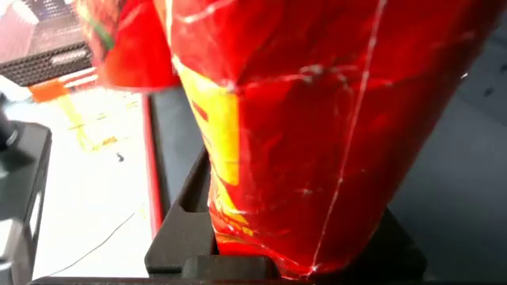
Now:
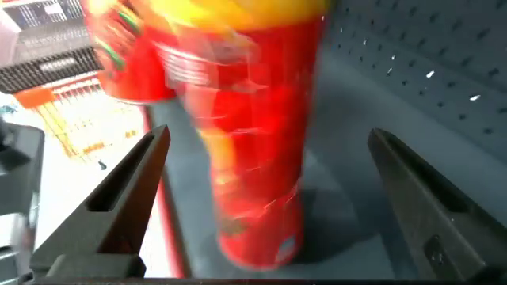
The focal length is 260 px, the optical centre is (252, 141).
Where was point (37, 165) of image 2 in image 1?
[42, 165]
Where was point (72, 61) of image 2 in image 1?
[82, 53]
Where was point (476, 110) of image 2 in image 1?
out of view
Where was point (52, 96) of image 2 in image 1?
[64, 90]
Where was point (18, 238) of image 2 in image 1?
[14, 249]
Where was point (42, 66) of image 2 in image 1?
[54, 59]
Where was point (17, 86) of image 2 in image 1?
[30, 79]
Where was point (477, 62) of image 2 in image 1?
out of view
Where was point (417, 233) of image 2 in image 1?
on the gripper
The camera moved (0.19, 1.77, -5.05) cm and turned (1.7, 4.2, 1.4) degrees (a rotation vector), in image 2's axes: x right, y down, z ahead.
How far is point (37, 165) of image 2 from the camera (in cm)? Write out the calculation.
In image 1: (42, 165)
Lens distortion: small
With the camera's turn undone = (42, 165) rotated by (-1.7, -4.2, -1.4) degrees = (8, 180)
Parallax in x = 8 - 37 = -29 px
Pixels from centre = 8 - 252 = -244 px
Depth = (focal length × move right - pixels from centre × move ahead) / parallax = (260 × 0.19 - (-244) × (-5.05)) / (-29) = (49.4 - 1232.2) / (-29) = -1182.8 / (-29) = 40.8 cm
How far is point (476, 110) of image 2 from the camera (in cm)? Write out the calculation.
In image 1: out of view, so can't triangulate
Depth ≈ 25.1 cm
